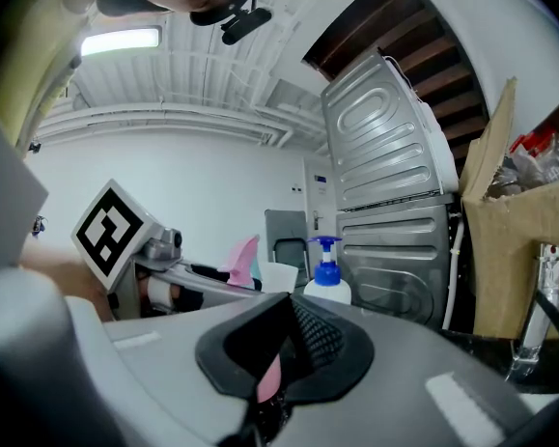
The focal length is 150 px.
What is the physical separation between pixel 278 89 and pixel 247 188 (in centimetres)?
136.8

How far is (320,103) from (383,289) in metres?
2.30

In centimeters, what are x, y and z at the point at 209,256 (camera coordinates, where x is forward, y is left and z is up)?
(167.4, 84.8, -39.8)

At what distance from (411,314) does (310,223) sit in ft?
6.65

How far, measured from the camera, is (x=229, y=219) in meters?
1.82

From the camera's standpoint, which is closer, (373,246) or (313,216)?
(373,246)

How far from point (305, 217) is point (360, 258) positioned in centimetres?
156.6

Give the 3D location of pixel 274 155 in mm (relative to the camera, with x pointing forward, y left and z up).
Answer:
(2208, 85, 1082)

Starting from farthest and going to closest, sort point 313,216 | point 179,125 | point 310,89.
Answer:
point 313,216
point 179,125
point 310,89

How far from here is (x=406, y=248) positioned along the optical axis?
0.41 m

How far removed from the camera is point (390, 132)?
16.95 inches

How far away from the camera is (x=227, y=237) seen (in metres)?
1.79

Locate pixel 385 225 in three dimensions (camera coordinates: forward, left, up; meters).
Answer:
(0.486, -0.412, -0.008)

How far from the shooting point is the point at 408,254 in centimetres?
40.0

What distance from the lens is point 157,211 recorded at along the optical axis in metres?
1.47

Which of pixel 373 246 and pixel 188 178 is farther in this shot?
pixel 188 178

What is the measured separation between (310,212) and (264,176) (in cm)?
95.3

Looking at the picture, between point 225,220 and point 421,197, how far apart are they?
185.3 cm

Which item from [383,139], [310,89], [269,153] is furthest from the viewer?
[269,153]

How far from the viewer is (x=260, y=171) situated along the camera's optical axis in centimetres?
207.8

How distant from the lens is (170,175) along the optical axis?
5.132ft

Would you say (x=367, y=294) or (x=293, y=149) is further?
(x=293, y=149)

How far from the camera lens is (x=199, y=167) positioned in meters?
1.72
